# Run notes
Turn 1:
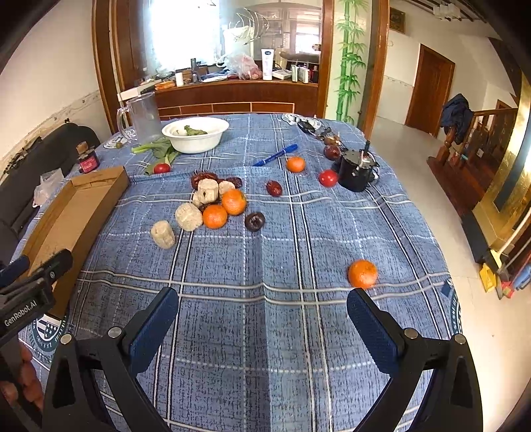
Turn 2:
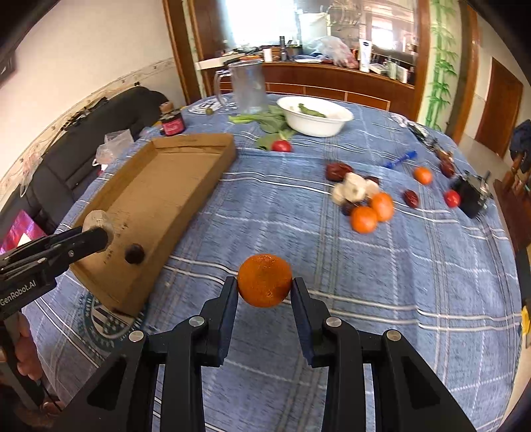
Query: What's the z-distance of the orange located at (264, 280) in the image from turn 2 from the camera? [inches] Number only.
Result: 4.3
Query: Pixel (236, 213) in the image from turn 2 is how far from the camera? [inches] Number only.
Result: 10.0
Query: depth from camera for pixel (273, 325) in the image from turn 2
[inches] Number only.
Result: 6.7
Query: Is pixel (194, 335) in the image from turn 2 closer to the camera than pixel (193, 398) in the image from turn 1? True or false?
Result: true
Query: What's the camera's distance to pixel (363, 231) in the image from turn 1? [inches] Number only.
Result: 9.9
